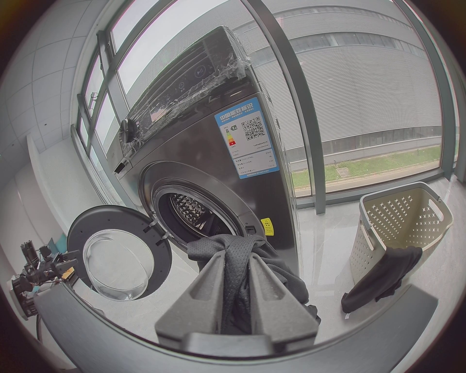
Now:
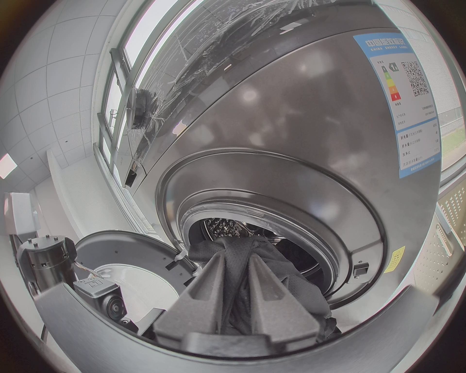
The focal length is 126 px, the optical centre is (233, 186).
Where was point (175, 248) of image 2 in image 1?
[150, 217]
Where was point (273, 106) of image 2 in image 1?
[184, 148]
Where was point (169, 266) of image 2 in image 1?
[145, 229]
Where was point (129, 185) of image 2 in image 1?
[118, 172]
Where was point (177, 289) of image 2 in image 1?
[150, 247]
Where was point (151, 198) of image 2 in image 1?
[134, 181]
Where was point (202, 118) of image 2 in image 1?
[161, 147]
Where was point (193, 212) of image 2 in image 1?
[160, 190]
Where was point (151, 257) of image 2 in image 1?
[133, 223]
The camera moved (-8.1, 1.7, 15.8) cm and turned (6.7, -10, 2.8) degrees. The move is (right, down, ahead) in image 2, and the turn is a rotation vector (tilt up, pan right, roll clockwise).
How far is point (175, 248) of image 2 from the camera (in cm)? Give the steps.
In image 1: (150, 217)
Lens distortion: too large to triangulate
Depth by eye ≈ 32.9 cm
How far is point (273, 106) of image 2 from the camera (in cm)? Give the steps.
In image 1: (184, 148)
Lens distortion: too large to triangulate
Depth by eye ≈ 7.8 cm
